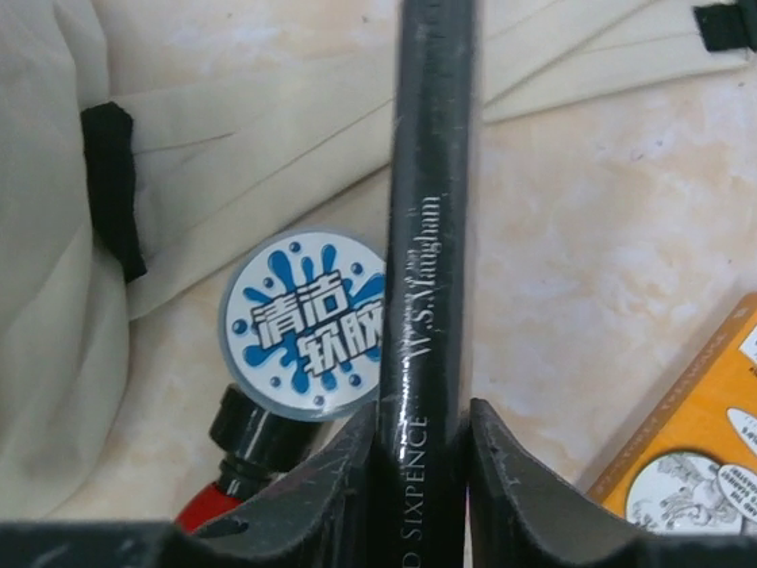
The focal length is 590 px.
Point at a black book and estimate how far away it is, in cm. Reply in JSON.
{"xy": [422, 409], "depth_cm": 11.5}
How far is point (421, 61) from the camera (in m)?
0.12
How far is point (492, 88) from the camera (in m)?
0.28
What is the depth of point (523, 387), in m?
0.27
